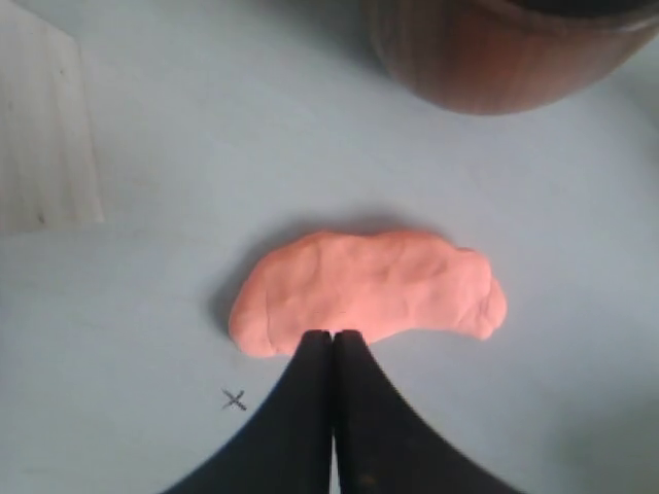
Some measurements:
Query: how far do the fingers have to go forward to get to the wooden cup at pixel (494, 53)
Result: Roughly 0.006 m ahead of the tips.
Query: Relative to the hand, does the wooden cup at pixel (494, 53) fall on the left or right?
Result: Right.
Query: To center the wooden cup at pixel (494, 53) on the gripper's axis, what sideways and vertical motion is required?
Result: The gripper should go 0.031 m to the right and 0.070 m up.
